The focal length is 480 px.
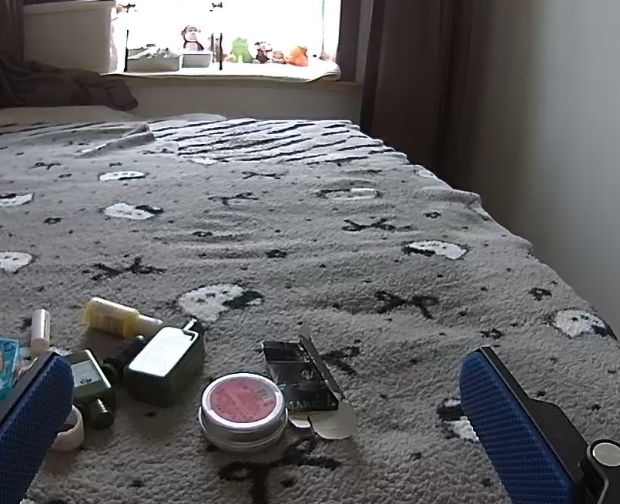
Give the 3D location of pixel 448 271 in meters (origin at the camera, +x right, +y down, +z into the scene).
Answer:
(0.191, 0.028, 0.636)

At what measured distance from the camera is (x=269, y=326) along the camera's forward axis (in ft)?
1.647

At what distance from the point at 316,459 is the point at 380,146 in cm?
104.0

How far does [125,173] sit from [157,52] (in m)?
1.225

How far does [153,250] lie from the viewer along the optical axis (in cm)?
63.1

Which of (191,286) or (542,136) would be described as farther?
(542,136)

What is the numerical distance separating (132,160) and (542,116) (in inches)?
54.44

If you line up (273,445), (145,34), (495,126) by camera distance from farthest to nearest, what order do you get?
(145,34) > (495,126) > (273,445)

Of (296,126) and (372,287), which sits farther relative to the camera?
(296,126)

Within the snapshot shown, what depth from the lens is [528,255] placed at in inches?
28.09

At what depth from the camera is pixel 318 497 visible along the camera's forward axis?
12.09 inches

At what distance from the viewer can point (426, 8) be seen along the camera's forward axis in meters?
1.661

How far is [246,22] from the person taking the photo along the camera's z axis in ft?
7.746

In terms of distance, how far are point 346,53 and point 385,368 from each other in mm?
1711

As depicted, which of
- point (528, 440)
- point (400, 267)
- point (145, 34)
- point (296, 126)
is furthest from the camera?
point (145, 34)

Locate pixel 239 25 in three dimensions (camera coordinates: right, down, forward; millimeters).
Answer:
(-364, -1233, 2356)

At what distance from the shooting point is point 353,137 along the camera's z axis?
1.340 metres

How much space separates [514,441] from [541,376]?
40.2cm

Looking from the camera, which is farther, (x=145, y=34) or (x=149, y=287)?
(x=145, y=34)

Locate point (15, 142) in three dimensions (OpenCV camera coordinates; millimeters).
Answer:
(-831, -305, 1132)

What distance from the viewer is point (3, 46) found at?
1434mm

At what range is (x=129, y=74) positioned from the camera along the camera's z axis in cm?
169.4

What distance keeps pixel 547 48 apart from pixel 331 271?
1.387 metres
